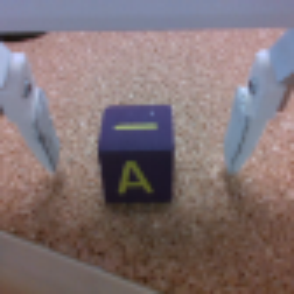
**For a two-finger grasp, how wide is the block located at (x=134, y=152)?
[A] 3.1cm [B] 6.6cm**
A

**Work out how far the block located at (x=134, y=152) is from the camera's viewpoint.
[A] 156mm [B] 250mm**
A

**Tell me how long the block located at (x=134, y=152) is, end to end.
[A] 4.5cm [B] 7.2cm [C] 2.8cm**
A

